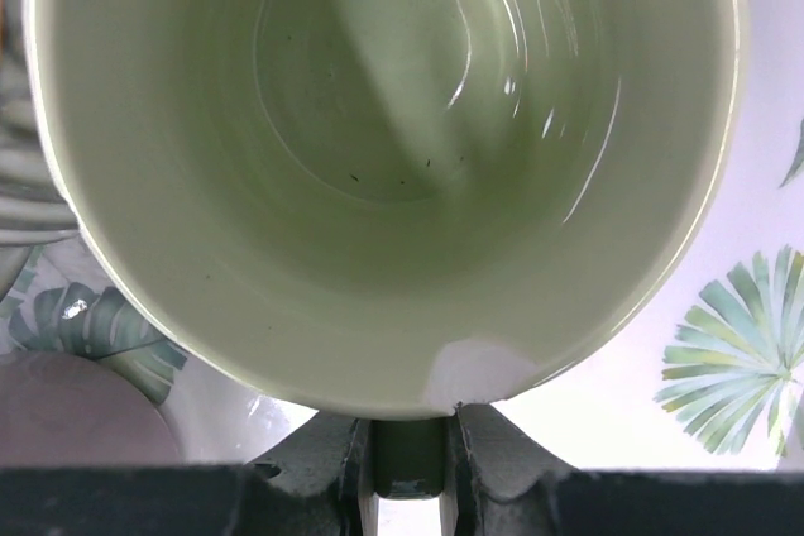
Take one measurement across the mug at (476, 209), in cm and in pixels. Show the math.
Actual size ≈ 9.9 cm
Edge pixels: (73, 209), (704, 209)
Size in pixels = 704 - 73 = 631 px
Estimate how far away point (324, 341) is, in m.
0.103
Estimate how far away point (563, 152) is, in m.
0.122
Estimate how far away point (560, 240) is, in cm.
11.4
